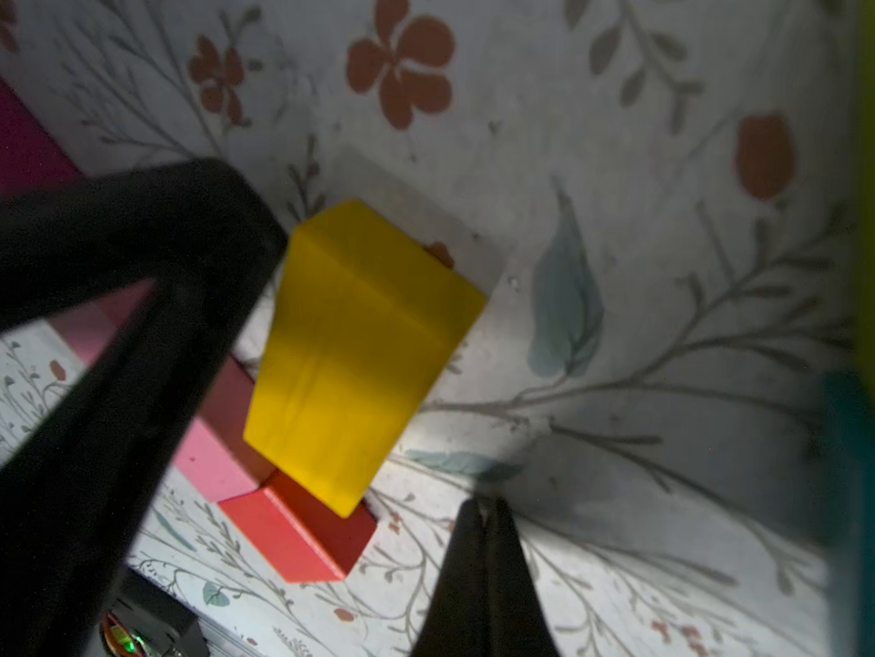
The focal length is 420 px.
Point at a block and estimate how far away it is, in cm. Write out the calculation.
Pixel: (309, 542)
Edges: (268, 480), (349, 570)
Size in the image = sqrt((349 - 268)**2 + (570 - 480)**2) = 121 px
Actual size ~ 3.0 cm
Distance = focal length * actual size / size in the image = 420 * 3.0 / 121 = 10.4 cm
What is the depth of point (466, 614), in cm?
6.4
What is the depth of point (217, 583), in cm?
19.1
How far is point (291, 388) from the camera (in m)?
0.077
